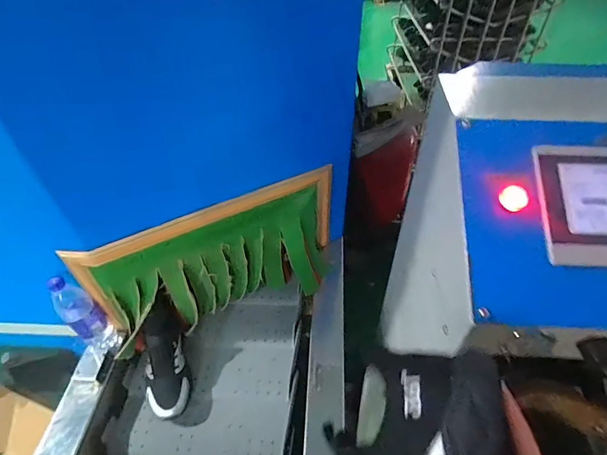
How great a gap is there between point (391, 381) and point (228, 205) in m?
0.643

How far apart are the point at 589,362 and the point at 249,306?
77.1cm

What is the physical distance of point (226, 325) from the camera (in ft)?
3.239

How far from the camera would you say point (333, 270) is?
3.481 ft

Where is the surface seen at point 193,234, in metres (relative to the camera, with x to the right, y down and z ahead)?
(-0.247, 0.016, 0.858)

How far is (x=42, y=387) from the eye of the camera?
52.63 inches

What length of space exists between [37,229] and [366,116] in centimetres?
126.7

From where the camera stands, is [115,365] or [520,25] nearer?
[115,365]

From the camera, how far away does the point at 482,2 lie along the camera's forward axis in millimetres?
1997

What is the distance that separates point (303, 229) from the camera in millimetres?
983

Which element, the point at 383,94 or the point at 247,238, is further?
the point at 383,94

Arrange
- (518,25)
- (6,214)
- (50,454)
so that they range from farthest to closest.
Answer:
(518,25) → (6,214) → (50,454)

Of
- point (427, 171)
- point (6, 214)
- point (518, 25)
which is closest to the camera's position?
point (427, 171)

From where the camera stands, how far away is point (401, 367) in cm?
34.5

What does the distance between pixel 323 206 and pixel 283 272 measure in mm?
214

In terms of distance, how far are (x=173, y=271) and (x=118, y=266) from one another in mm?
113

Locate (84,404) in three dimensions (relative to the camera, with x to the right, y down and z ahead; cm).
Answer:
(-46.7, 37.7, 82.3)

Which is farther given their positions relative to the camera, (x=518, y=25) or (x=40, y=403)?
(x=518, y=25)

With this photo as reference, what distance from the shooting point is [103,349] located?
0.878 meters

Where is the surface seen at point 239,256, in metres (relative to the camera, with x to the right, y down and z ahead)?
(-0.158, 0.072, 0.946)

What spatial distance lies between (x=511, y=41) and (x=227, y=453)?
253.1 cm

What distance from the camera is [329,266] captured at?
1.075 meters

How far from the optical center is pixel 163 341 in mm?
870
